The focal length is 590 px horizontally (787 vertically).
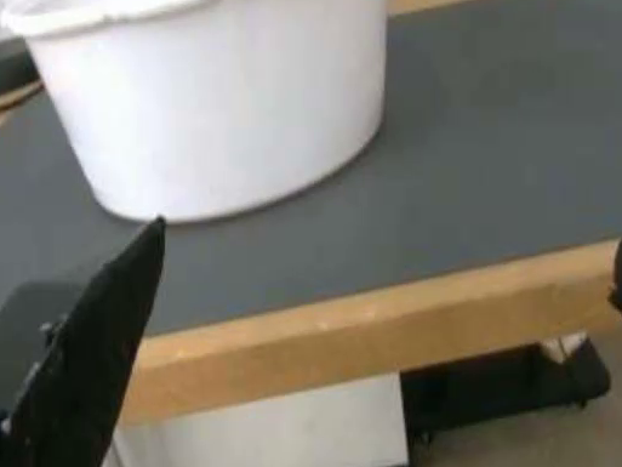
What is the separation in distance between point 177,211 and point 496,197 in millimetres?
165

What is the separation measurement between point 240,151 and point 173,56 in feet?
0.157

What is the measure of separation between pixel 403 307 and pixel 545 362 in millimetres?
1188

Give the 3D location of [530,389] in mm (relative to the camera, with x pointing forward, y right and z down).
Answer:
(1249, 479, 255)

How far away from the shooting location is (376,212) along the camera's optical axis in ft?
0.975

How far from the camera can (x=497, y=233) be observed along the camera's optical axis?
261mm

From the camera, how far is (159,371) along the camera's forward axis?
25.0 cm

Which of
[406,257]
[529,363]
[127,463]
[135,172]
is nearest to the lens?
[406,257]

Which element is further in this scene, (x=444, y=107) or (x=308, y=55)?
(x=444, y=107)

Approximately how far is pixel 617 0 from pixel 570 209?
0.298 metres

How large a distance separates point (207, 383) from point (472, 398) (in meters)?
1.109

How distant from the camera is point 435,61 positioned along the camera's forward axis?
453 millimetres

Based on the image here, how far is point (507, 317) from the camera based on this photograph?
0.240 metres

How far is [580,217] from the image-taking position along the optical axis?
257mm

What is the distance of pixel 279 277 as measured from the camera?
0.272 meters

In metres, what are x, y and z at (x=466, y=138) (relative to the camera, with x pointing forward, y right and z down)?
(0.339, 0.091, -0.041)

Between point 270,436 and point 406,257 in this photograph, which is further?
point 270,436

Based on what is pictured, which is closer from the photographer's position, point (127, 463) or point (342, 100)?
point (342, 100)

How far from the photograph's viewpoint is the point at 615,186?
0.884ft

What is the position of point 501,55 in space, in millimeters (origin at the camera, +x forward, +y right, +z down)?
(435, 143, -100)

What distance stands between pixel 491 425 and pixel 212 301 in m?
1.110

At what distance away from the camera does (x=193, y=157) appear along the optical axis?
300mm

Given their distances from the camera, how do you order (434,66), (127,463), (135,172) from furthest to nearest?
(127,463) → (434,66) → (135,172)
